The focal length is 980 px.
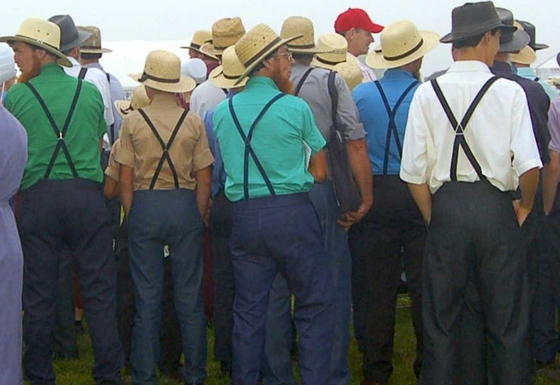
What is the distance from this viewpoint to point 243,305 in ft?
16.4

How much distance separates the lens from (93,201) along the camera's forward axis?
17.5 feet

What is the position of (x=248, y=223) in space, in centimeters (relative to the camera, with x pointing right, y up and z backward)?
(-15, -15, -488)

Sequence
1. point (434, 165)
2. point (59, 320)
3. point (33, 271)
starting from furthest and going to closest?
1. point (59, 320)
2. point (33, 271)
3. point (434, 165)

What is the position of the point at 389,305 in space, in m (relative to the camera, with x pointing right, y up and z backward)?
(0.63, -0.66, -5.72)

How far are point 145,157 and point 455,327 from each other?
6.47 feet

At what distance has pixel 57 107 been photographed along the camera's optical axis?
17.3 feet

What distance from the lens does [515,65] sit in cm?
666

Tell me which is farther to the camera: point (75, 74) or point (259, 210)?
point (75, 74)

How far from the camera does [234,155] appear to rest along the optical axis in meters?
4.93

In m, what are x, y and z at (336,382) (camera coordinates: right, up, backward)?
(0.32, -1.07, -5.57)

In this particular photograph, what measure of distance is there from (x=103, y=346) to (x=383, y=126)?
201 cm

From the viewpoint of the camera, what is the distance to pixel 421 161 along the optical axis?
4.49 meters

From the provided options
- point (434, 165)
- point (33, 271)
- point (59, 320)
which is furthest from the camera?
point (59, 320)

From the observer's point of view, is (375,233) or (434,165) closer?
(434,165)

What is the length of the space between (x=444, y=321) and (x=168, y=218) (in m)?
1.73

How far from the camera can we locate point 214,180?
5744 millimetres

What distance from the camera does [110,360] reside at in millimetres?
5442

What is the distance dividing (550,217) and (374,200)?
1.19 metres

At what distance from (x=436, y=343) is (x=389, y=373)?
1366mm

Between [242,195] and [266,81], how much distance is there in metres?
0.60

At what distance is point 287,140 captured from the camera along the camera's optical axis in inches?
192
